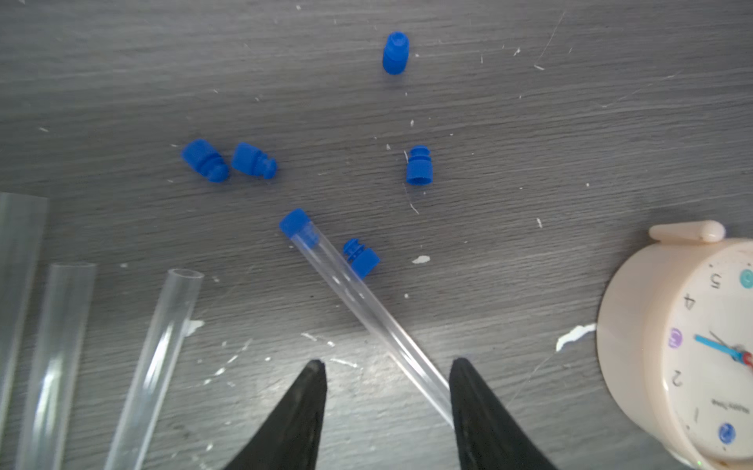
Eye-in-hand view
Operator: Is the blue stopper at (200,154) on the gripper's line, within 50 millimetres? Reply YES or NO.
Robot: NO.
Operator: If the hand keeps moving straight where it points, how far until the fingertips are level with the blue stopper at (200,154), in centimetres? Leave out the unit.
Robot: 8.0
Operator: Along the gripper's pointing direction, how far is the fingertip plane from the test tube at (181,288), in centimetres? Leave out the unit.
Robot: 5.6
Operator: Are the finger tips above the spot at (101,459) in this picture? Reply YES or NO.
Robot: YES.
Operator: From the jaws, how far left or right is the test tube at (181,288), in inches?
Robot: 4.4 left
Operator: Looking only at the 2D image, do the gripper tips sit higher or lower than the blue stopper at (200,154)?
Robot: Lower.
